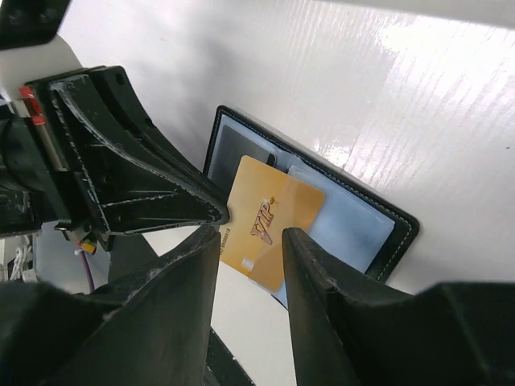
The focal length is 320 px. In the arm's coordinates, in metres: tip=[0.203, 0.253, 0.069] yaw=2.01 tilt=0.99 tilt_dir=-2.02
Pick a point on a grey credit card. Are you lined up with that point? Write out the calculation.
Grey credit card: at (233, 145)
Spot straight below the gripper: (315, 211)
Offset right in the image ≈ -0.074 m
Offset up in the image ≈ 0.038 m
Image right, in the arm's axes = (cos(yaw), sin(yaw)) = (cos(2.01), sin(2.01)) = (-0.425, 0.905)
Image up, in the arm's axes = (-sin(yaw), cos(yaw)) = (-0.905, -0.425)
Move = offset right × image right + offset up × image up = -0.074 × (-0.425, 0.905) + 0.038 × (-0.905, -0.425) = (-0.003, -0.083) m
New position = tip + move = (0.203, 0.253) + (-0.003, -0.083) = (0.200, 0.170) m
Length of the move = √((-0.003)² + (-0.083)²) = 0.083 m
Lined up (within 0.02 m)? 0.083 ≥ 0.02, so no
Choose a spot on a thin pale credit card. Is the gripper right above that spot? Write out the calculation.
Thin pale credit card: at (269, 201)
Spot straight below the gripper: (315, 211)
Offset right in the image ≈ -0.028 m
Offset up in the image ≈ 0.003 m
Image right, in the arm's axes = (cos(yaw), sin(yaw)) = (cos(2.01), sin(2.01)) = (-0.425, 0.905)
Image up, in the arm's axes = (-sin(yaw), cos(yaw)) = (-0.905, -0.425)
Move = offset right × image right + offset up × image up = -0.028 × (-0.425, 0.905) + 0.003 × (-0.905, -0.425) = (0.009, -0.027) m
New position = tip + move = (0.203, 0.253) + (0.009, -0.027) = (0.212, 0.226) m
Length of the move = √(0.009² + (-0.027)²) = 0.028 m
Lined up (within 0.02 m)? 0.028 ≥ 0.02, so no
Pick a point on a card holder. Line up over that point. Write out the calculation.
Card holder: at (364, 229)
Spot straight below the gripper: (315, 211)
Offset right in the image ≈ 0.031 m
Offset up in the image ≈ -0.005 m
Image right, in the arm's axes = (cos(yaw), sin(yaw)) = (cos(2.01), sin(2.01)) = (-0.425, 0.905)
Image up, in the arm's axes = (-sin(yaw), cos(yaw)) = (-0.905, -0.425)
Move = offset right × image right + offset up × image up = 0.031 × (-0.425, 0.905) + (-0.005) × (-0.905, -0.425) = (-0.009, 0.030) m
New position = tip + move = (0.203, 0.253) + (-0.009, 0.030) = (0.194, 0.283) m
Length of the move = √((-0.009)² + 0.030²) = 0.031 m
Lined up before moving (within 0.02 m)? 0.031 ≥ 0.02, so no
